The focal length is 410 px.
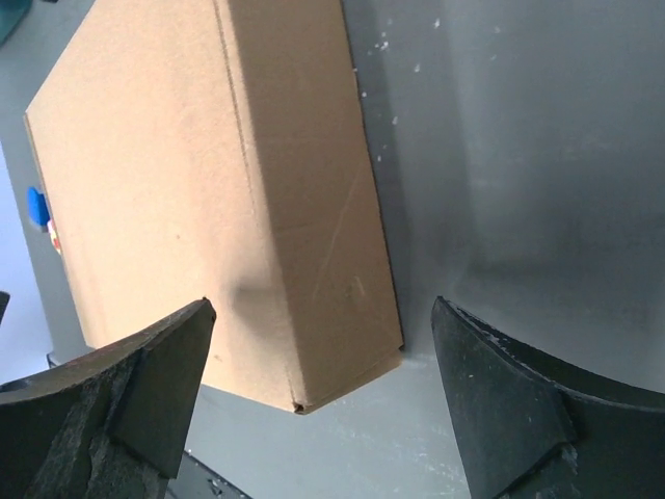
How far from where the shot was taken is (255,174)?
0.133 m

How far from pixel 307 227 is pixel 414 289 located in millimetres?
58

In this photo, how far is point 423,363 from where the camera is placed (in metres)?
0.178

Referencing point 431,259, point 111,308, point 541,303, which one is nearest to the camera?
point 541,303

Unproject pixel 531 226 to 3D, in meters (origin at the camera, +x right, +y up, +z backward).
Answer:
(0.067, 0.009, -0.137)

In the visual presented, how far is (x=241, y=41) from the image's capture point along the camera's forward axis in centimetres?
13.0

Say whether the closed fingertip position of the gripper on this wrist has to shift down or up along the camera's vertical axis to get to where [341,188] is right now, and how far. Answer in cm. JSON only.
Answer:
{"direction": "up", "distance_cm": 4.5}

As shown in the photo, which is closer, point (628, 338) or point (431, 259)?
point (628, 338)

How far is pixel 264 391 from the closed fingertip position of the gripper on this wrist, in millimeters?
38

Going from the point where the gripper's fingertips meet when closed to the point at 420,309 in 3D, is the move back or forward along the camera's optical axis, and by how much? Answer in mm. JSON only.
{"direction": "forward", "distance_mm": 25}

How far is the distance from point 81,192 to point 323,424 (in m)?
0.206

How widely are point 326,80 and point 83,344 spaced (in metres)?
0.575

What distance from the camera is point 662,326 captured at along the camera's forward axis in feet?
0.385

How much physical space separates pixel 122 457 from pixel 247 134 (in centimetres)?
9.5

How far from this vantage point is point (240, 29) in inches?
5.11

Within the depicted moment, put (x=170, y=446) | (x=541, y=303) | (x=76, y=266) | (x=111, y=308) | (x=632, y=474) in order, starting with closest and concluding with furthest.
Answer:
(x=632, y=474) < (x=170, y=446) < (x=541, y=303) < (x=111, y=308) < (x=76, y=266)

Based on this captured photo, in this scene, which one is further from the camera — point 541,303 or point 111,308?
point 111,308

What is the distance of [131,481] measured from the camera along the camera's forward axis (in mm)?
88

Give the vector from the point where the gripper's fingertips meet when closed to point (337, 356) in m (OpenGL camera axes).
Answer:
(0.005, -0.018, -0.001)

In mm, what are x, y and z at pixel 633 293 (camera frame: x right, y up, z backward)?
(90, -12, -121)

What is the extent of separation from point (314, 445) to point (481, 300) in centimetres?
15.0

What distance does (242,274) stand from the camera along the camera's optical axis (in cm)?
14.7

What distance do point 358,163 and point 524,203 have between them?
65mm

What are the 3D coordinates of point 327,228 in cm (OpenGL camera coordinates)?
(-0.2, 0.9, -15.2)

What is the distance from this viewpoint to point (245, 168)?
13.3 centimetres

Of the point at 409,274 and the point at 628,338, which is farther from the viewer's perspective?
the point at 409,274

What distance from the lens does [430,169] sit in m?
0.158
